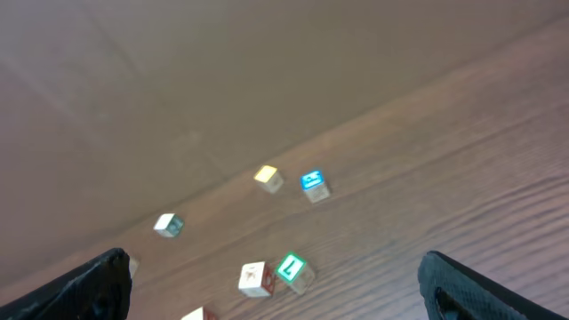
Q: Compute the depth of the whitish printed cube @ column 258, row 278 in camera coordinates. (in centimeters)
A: 33.4 cm.
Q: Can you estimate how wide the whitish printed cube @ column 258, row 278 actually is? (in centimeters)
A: 4.3 cm.
